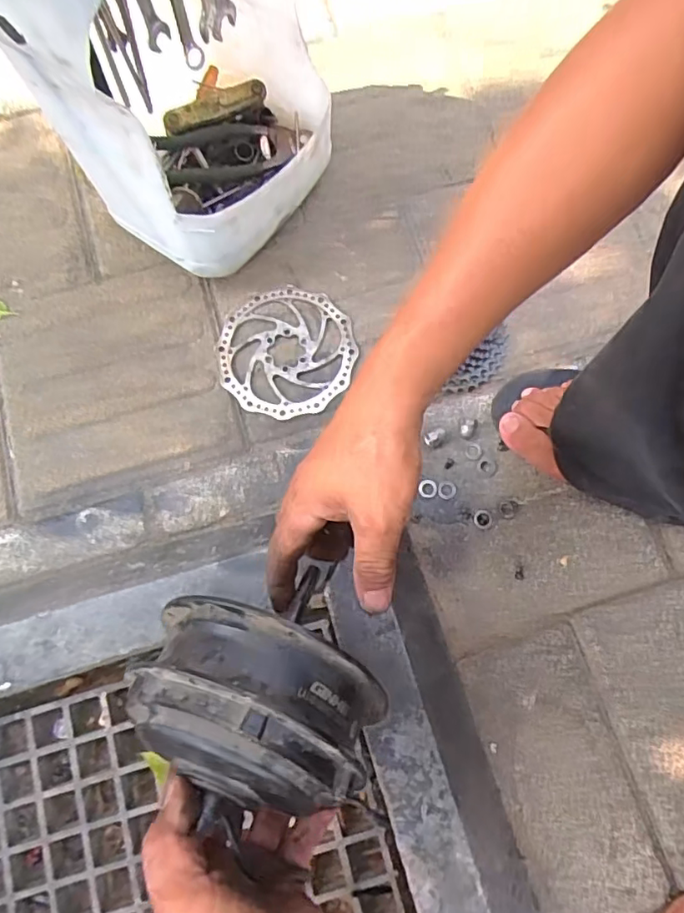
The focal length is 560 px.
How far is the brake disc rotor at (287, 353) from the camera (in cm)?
61.7
